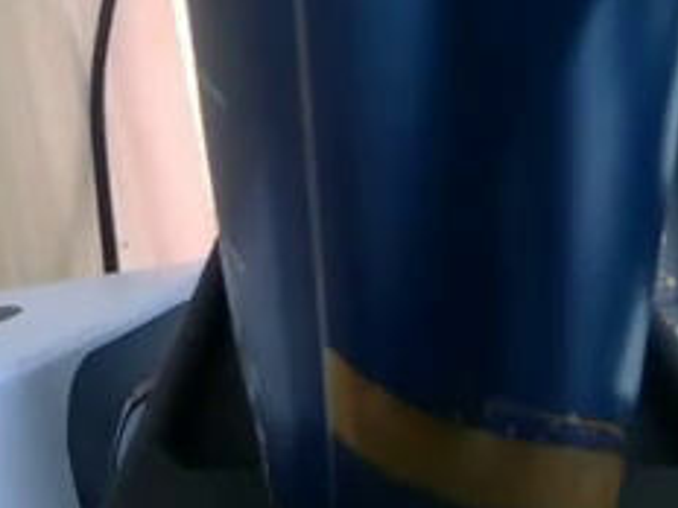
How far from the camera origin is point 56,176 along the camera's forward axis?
0.924 ft

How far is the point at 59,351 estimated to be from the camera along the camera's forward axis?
0.111m

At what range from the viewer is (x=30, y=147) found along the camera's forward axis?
266mm

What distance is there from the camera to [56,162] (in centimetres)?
28.4

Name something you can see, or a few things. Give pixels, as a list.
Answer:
- blue tube (445,106)

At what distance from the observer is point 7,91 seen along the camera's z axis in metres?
0.257

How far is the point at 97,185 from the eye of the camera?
0.313 meters

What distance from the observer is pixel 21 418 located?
10.2 centimetres
